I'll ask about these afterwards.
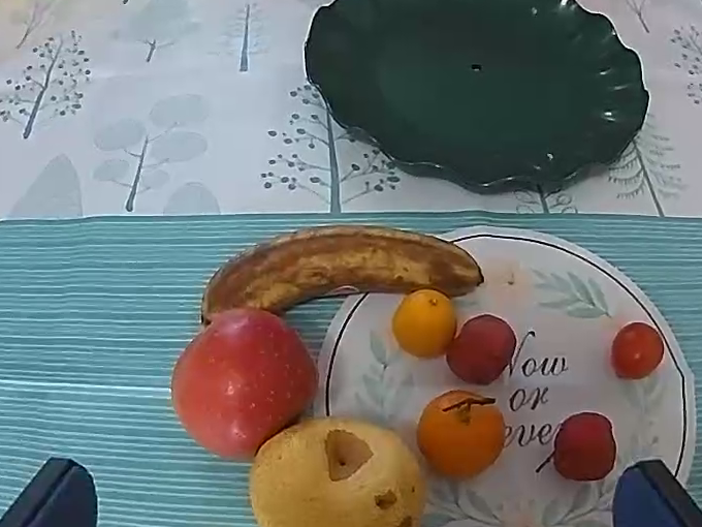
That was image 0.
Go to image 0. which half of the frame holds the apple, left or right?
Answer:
left
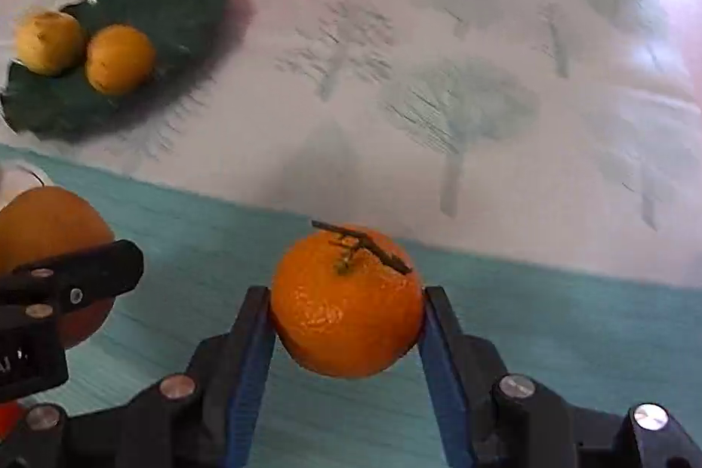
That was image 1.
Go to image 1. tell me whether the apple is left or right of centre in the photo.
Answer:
left
